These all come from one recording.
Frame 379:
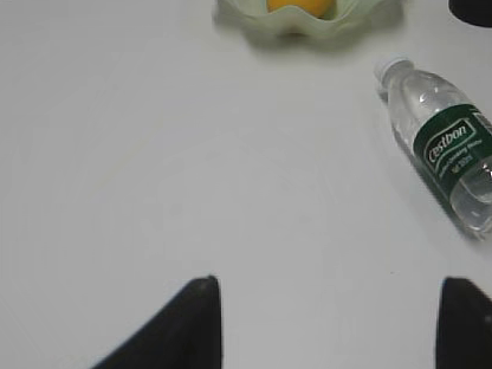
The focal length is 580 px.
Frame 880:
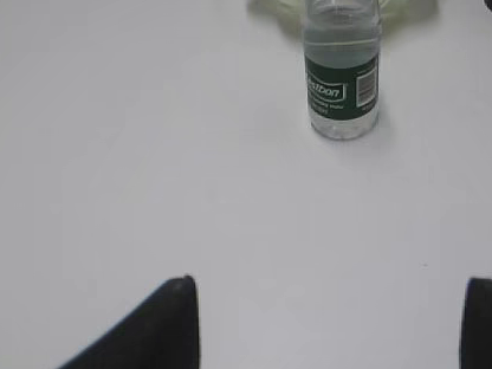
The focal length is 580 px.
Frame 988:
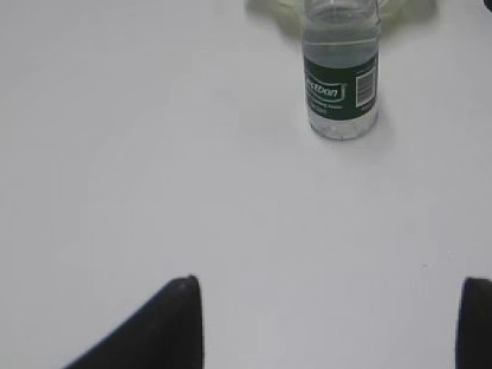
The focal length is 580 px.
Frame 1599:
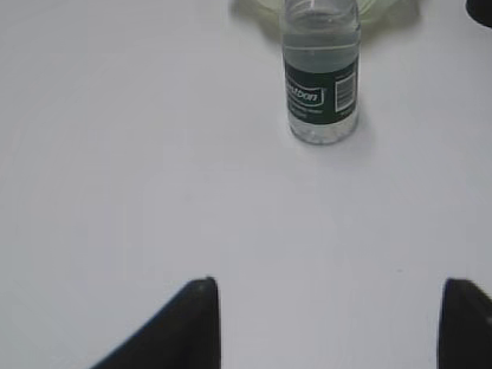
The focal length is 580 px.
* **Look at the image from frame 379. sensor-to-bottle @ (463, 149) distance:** 0.404 m
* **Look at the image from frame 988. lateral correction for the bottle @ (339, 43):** 0.013 m right
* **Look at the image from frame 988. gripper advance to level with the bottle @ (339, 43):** 0.310 m
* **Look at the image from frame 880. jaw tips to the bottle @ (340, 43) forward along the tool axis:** 0.311 m
